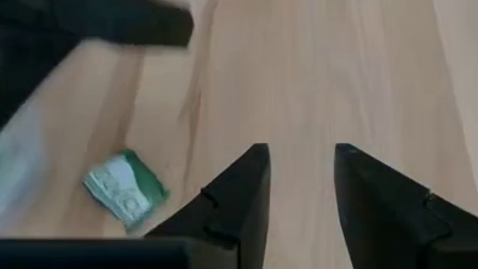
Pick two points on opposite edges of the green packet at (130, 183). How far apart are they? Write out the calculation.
Physical size ≈ 3.3 cm
Edges: (106, 205), (148, 168)
Size in the image = √((148 − 106)² + (205 − 168)²) = 56 px
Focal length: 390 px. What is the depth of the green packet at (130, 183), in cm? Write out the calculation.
Distance from the camera = focal length × physical size / size in the image = 390 × 3.3 / 56 = 23.0 cm
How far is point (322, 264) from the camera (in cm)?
22.5
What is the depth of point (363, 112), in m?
0.278
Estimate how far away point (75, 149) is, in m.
0.258
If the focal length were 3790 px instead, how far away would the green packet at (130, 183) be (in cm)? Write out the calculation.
Distance from the camera = focal length × physical size / size in the image = 3790 × 3.3 / 56 = 223.3 cm
